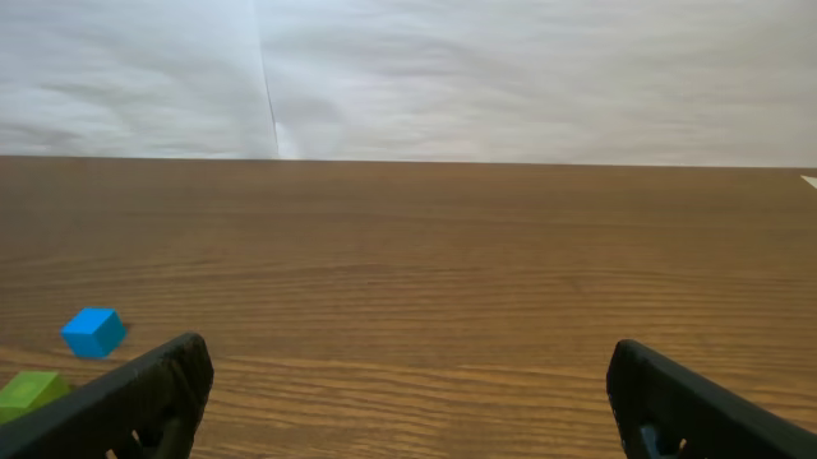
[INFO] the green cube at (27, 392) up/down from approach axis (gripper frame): down 141 millimetres
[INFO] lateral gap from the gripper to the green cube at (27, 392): left 244 millimetres
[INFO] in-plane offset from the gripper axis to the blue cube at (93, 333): left 237 millimetres; down 139 millimetres
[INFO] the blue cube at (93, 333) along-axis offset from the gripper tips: 160 millimetres
